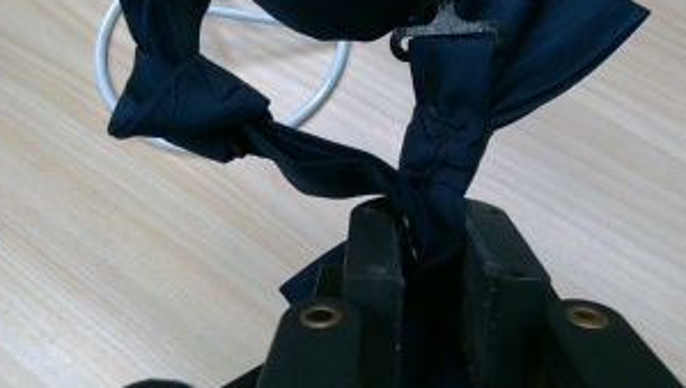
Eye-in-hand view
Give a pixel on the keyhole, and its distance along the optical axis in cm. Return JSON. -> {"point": null, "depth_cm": null}
Report the depth value at the small metal clasp. (in cm) Return JSON. -> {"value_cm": 9.1}
Looking at this photo, what's the depth of the surface at [3, 81] (cm)? Return JSON. -> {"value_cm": 28.3}
Is the gap between the camera and the surface at [230, 338] smaller than 15 cm? Return JSON. -> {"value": false}
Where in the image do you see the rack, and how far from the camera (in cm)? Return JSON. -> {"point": null, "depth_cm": null}
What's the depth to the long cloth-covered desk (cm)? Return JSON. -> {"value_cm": null}
